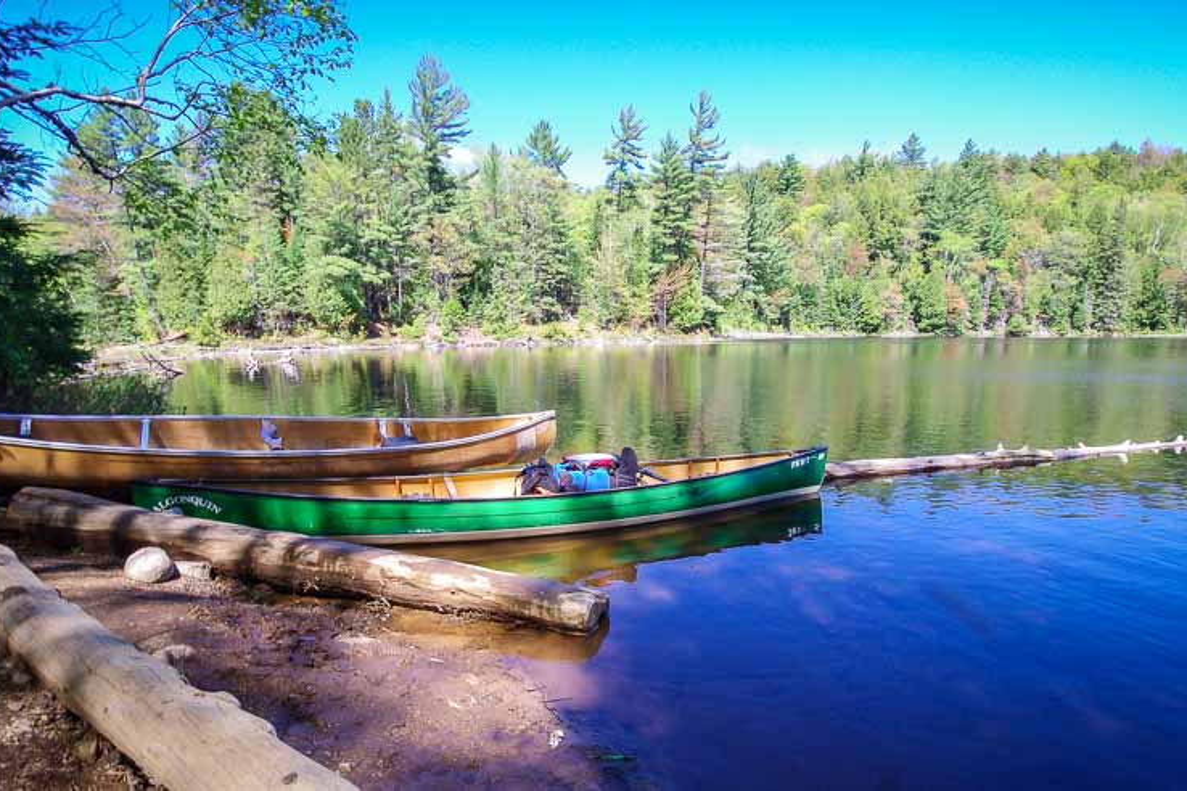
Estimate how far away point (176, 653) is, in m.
5.34
